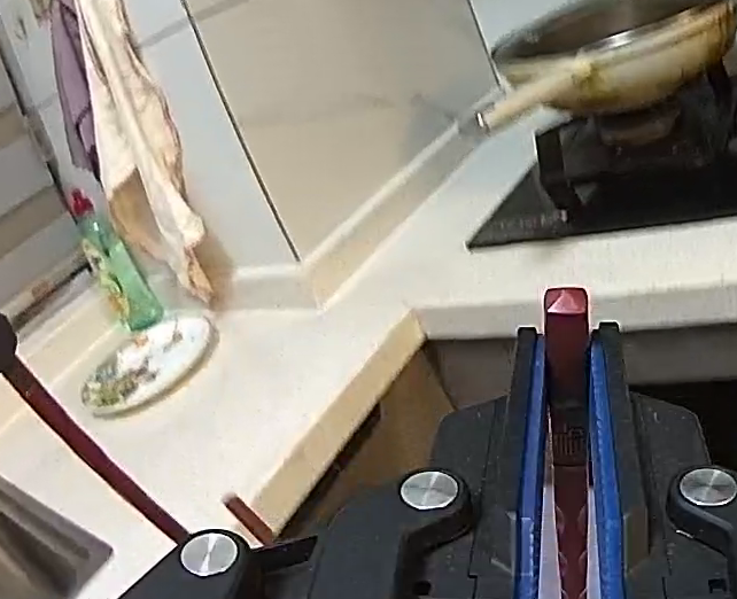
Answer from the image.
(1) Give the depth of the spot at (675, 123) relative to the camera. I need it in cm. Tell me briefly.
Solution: The depth of the spot at (675, 123) is 78.5 centimeters.
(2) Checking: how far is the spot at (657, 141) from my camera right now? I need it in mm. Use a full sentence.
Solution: Looking through the camera, the spot at (657, 141) is about 786 millimeters away.
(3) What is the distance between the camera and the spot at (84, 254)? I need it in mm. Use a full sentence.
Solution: Along the camera's viewing axis, the spot at (84, 254) is 1107 millimeters out.
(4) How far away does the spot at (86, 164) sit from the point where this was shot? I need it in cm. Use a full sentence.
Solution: The distance from the camera to the spot at (86, 164) is 87.2 centimeters.
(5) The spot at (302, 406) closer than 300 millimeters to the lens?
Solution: No.
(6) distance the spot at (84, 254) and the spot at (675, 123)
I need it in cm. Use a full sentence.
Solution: The direct distance between the spot at (84, 254) and the spot at (675, 123) works out to 91.4 centimeters.
